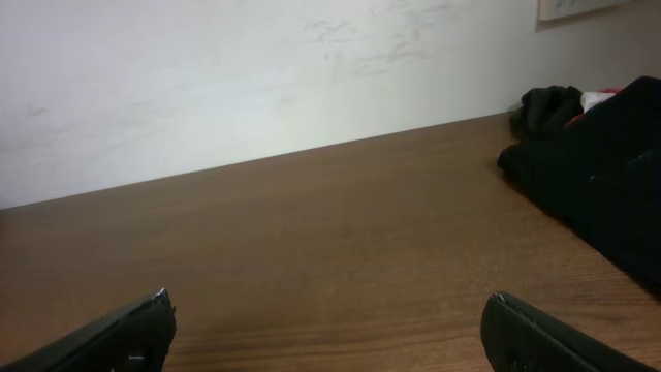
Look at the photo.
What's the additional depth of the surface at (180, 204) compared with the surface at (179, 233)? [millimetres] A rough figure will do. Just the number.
75
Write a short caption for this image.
A robot gripper faces a bare wooden surface with dark fabric off to one side.
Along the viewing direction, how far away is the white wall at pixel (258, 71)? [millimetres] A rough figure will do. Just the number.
567
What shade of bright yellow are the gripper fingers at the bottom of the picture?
They aren't yellow; they're black.
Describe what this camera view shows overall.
A mostly empty brown wooden surface stretches across the view, meeting a pale, scuffed wall behind it. Dark fabric lies at the right side, with small bits of white and red showing beside it. Two black gripper fingers poke in from the bottom corners.
